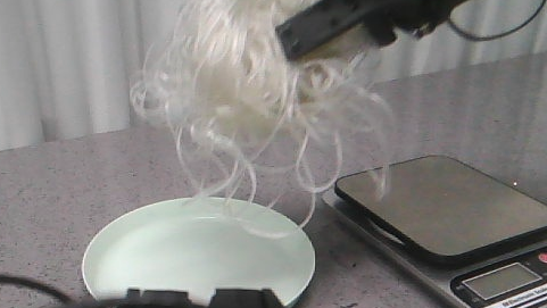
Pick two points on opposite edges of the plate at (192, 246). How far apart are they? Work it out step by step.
Actual size ≈ 18.4 cm
Opposite edges: (88, 247), (314, 254)
Size in the image = √((314 - 88)² + (254 - 247)²) = 226 px
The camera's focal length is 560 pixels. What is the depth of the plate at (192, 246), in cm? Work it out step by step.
Distance from the camera = focal length × actual size / size in the image = 560 × 18.4 / 226 = 45.6 cm
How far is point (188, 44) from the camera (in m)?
0.325
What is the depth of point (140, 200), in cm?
57.2
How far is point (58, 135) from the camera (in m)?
0.760
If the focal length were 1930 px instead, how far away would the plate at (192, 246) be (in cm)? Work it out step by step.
Distance from the camera = focal length × actual size / size in the image = 1930 × 18.4 / 226 = 157.1 cm
